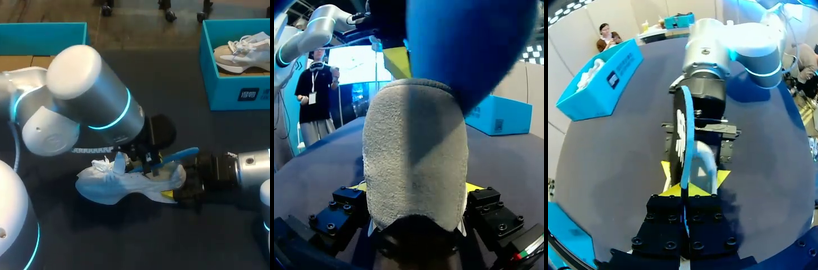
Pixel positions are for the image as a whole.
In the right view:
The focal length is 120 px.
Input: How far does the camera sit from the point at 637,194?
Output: Approximately 22.6 cm
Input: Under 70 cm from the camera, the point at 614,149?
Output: Yes
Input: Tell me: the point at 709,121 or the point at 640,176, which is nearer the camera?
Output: The point at 709,121
